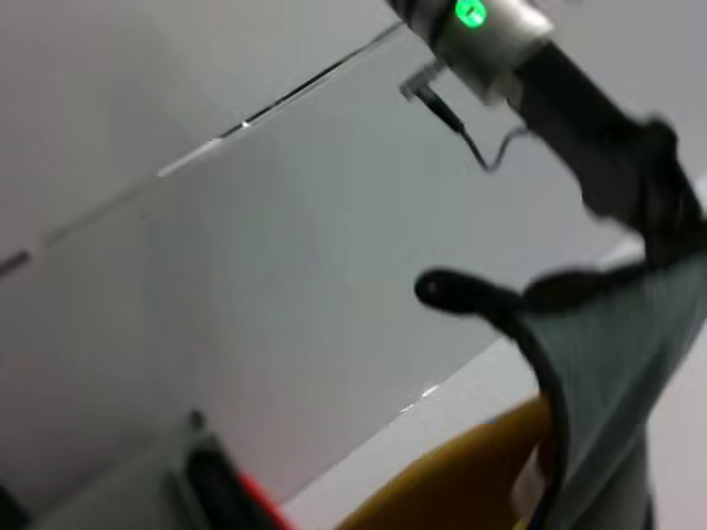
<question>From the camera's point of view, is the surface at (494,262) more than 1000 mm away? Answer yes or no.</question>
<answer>No</answer>
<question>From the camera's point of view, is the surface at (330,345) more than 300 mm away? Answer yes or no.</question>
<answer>Yes</answer>
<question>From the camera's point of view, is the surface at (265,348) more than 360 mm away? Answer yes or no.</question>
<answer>Yes</answer>
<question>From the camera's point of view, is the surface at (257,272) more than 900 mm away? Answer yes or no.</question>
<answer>No</answer>
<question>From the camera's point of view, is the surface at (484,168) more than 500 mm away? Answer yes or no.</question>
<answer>Yes</answer>
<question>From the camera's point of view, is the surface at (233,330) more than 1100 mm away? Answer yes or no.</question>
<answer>No</answer>
